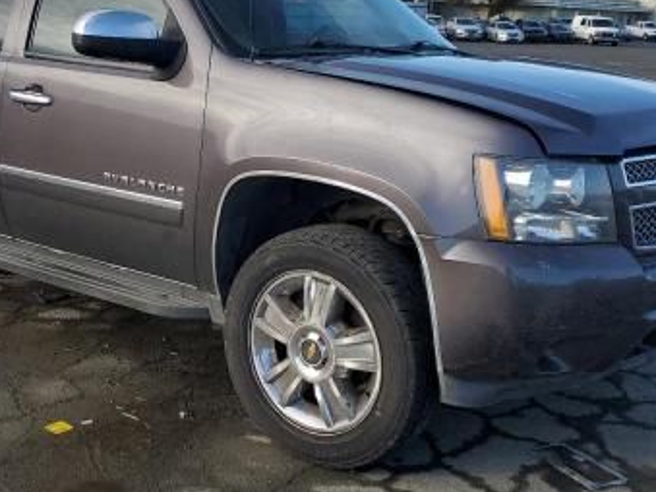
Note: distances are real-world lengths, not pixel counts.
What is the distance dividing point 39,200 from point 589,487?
2.41 m

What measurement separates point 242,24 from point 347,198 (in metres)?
0.85

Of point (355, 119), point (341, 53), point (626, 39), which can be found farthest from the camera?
point (626, 39)

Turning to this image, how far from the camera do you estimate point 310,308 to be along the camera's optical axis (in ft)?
11.4

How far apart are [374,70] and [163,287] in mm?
1185

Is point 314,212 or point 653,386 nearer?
point 314,212

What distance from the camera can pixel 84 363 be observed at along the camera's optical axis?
4341mm

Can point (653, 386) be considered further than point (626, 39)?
No

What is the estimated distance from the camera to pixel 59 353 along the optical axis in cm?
443

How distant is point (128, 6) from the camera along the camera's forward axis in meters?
4.00

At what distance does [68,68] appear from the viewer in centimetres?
406

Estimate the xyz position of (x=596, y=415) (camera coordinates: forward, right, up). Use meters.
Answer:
(4.08, 1.04, -0.65)

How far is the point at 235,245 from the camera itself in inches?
148

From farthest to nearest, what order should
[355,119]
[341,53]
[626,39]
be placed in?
1. [626,39]
2. [341,53]
3. [355,119]

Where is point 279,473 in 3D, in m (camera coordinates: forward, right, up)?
(3.49, -0.17, -0.77)

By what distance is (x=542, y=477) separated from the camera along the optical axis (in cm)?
356

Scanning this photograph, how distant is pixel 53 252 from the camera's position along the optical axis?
4310 mm

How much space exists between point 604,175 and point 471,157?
0.45 metres

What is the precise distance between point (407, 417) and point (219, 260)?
926mm

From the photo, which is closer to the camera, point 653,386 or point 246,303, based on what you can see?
point 246,303

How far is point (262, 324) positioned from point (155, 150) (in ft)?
2.55

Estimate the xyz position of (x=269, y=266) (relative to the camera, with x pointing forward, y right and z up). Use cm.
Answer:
(348, -20, -7)

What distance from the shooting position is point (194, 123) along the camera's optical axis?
144 inches
